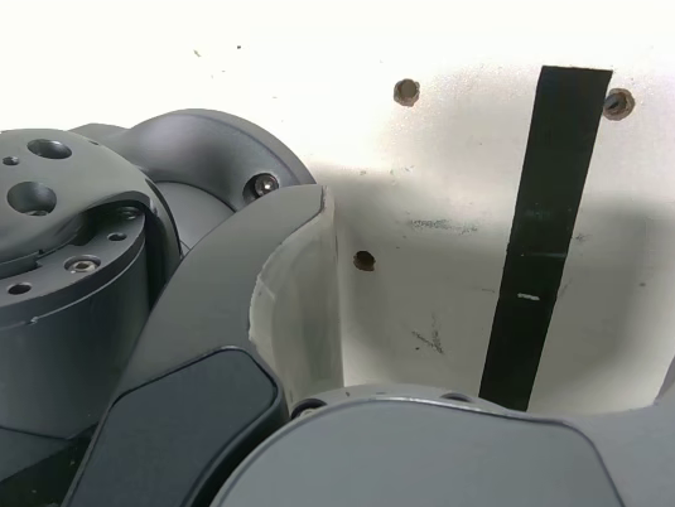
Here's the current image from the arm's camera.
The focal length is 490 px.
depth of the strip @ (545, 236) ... 0.173 m
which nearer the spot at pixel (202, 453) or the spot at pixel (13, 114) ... The spot at pixel (202, 453)
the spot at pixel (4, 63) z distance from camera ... 0.198 m
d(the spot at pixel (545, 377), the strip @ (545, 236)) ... 0.062 m
